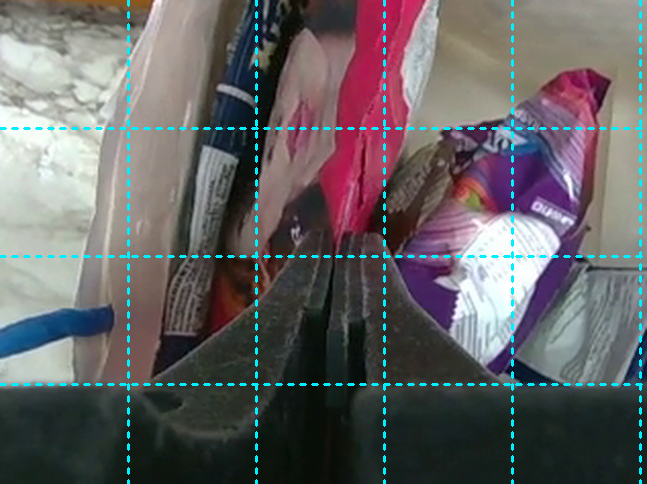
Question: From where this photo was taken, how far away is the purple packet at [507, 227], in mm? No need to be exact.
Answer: 287 millimeters

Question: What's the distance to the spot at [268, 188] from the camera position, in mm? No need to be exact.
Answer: 181 millimeters

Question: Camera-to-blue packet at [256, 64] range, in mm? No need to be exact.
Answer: 186 millimeters

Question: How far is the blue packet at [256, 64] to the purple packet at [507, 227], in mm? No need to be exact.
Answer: 135 millimeters

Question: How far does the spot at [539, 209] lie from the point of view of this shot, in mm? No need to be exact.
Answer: 298 millimeters

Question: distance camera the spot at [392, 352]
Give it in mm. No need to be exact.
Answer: 90 millimeters

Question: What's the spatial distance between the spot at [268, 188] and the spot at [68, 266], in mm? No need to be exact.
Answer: 253 millimeters

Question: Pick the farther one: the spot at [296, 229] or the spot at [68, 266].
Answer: The spot at [68, 266]

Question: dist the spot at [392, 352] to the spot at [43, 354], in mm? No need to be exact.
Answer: 345 millimeters

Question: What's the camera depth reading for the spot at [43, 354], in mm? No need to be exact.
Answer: 402 millimeters

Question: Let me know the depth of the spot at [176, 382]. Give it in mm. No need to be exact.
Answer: 83 millimeters

